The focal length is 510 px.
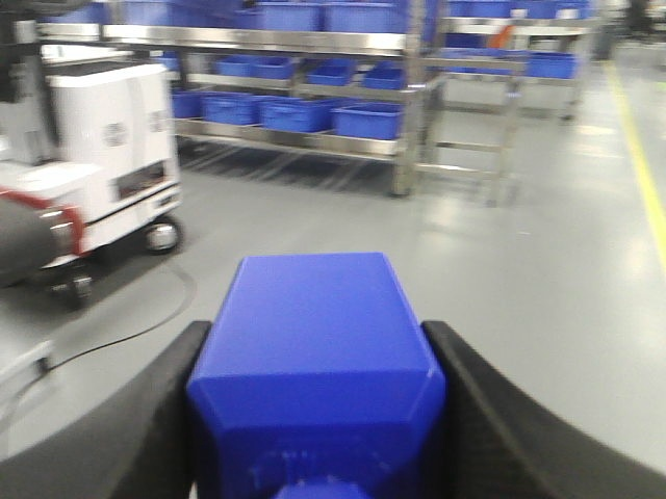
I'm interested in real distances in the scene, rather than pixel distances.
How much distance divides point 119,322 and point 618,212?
8.408 ft

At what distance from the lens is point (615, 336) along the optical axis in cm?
181.8

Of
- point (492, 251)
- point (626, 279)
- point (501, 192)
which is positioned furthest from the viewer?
point (501, 192)

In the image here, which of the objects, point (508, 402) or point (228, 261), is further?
point (228, 261)

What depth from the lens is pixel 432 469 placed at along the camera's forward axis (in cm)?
9.4

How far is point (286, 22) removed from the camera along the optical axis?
2.790 m

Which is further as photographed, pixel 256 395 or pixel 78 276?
pixel 78 276

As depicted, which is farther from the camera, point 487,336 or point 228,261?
point 228,261

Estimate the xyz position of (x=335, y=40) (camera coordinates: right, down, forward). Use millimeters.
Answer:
(68, -990, 2713)

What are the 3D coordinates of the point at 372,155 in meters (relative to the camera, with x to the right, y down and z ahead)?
(0.276, -0.406, 2.871)

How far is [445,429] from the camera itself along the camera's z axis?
0.097 metres

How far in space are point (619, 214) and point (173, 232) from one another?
91.16 inches

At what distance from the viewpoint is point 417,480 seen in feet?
0.300

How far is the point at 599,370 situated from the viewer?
5.421ft

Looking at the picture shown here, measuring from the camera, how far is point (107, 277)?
218.5 cm

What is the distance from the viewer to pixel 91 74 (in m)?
1.890

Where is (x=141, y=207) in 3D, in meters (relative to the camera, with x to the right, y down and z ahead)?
(-0.750, -0.086, 2.133)

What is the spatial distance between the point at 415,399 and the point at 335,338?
0.79 inches

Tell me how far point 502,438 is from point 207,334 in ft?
0.209

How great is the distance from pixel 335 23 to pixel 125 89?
124.0 centimetres

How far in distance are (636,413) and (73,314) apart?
1889mm

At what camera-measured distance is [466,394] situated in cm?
9.0

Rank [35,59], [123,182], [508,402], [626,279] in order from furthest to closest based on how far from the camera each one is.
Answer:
1. [626,279]
2. [123,182]
3. [35,59]
4. [508,402]
